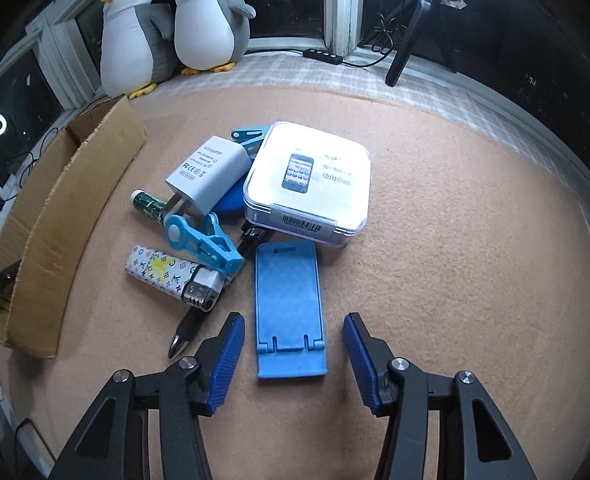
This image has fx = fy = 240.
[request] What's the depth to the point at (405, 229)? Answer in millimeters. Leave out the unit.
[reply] 149
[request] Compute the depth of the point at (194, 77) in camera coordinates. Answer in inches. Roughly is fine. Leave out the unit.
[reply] 12
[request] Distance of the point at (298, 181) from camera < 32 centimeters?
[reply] Yes
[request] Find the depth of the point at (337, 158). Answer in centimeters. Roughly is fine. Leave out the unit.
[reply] 14
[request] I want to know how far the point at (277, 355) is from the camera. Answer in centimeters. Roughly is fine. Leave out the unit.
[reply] 11
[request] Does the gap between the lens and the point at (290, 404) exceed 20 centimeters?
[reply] No
